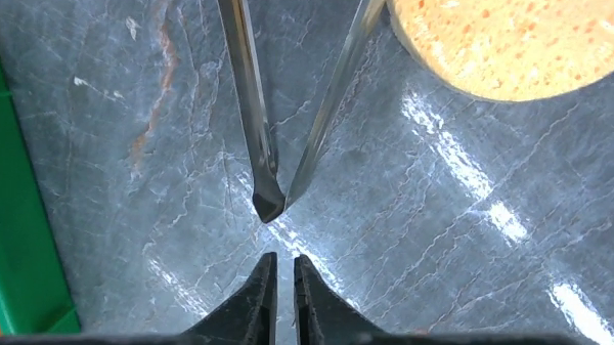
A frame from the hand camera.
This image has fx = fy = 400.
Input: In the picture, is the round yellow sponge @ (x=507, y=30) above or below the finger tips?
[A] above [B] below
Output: [A]
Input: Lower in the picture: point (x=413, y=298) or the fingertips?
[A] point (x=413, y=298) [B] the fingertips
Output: [A]
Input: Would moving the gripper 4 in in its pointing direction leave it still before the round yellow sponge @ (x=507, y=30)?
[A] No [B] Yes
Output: [A]
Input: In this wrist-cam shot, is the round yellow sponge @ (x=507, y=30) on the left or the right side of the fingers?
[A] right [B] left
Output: [A]
